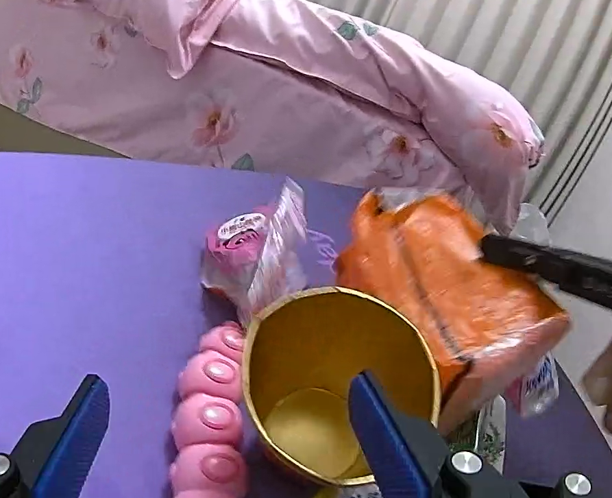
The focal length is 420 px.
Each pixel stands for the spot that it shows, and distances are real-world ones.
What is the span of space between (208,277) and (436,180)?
17.45 inches

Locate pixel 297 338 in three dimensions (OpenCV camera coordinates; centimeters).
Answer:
(-0.3, 3.8, 17.8)

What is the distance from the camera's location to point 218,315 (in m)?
0.251

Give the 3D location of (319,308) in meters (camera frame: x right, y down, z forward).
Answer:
(0.006, 0.025, 0.176)

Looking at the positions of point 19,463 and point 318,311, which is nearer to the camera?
point 19,463

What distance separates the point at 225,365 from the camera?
0.192 meters

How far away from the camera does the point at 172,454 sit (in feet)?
0.550

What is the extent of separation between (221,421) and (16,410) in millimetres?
94

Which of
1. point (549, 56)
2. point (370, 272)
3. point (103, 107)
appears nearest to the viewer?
point (370, 272)

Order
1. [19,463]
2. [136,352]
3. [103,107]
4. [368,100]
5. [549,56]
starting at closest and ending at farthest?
[19,463]
[136,352]
[368,100]
[103,107]
[549,56]

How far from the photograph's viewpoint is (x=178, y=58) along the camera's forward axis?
1.919ft

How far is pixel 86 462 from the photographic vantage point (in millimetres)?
84

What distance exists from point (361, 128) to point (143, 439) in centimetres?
54.0

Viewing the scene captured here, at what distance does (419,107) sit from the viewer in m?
0.584

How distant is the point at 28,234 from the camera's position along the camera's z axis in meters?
0.230

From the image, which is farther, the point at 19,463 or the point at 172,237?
the point at 172,237

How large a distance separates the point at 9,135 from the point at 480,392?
1.215 m

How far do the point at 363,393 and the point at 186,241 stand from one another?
0.218 meters

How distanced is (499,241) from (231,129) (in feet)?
1.784

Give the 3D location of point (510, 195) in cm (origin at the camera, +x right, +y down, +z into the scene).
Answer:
(30.4, -8.2, 56.9)

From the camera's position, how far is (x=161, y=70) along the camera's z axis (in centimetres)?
68.4

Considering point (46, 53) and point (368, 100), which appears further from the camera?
point (46, 53)

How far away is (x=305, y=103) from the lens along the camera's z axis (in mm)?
624
